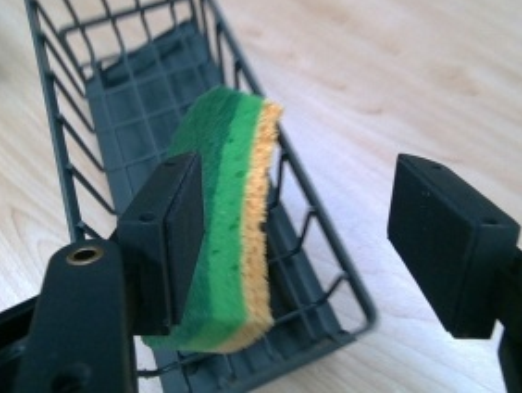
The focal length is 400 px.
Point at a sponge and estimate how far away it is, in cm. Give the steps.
Location: (230, 178)
Edge pixels: (205, 351), (241, 92)
Apparent size = sqrt((241 - 205)^2 + (351 - 92)^2) = 261 px
Actual size ≈ 9.3 cm
Depth = focal length * actual size / apparent size = 400 * 9.3 / 261 = 14.3 cm
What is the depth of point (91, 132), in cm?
28.4
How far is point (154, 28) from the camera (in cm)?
33.4
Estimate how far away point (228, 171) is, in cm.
14.8
